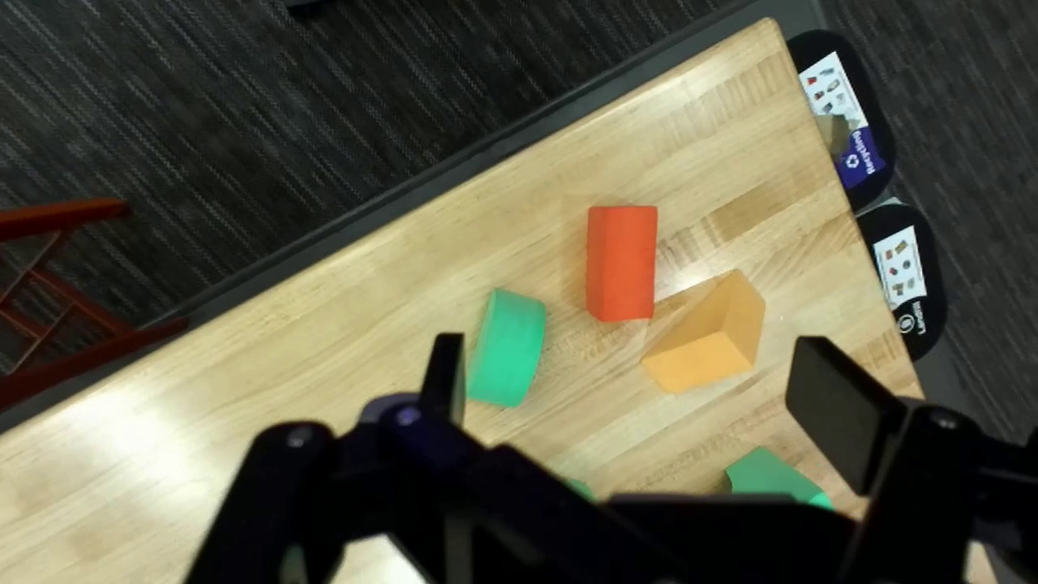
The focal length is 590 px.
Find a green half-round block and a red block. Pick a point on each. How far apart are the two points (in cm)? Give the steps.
Green half-round block: pixel (509, 349), depth ≈ 38.1 cm
Red block: pixel (622, 264), depth ≈ 38.6 cm
Gap across the image ≈ 9.1 cm
Depth gap = 38.6 - 38.1 = 0.5 cm
Total distance = √(gap across the image² + depth gap²) = √(9.1² + 0.5²) = 9.1 cm
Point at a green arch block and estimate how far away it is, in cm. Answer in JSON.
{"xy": [770, 475], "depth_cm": 44.0}
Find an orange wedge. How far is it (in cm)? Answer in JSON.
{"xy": [704, 345], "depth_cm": 40.6}
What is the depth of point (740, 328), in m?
0.408
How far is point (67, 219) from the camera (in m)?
1.035
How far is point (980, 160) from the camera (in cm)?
161.4
